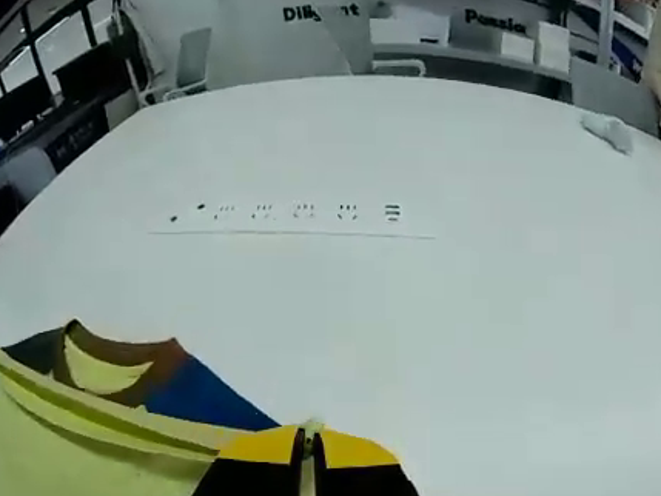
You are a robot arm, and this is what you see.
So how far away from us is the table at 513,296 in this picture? 21.8 centimetres.
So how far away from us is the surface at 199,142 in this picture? 48.7 centimetres.
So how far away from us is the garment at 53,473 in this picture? 11.5 centimetres.
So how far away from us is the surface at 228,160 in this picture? 41.3 centimetres.
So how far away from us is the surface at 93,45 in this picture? 216.5 centimetres.
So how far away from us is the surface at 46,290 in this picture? 26.0 centimetres.
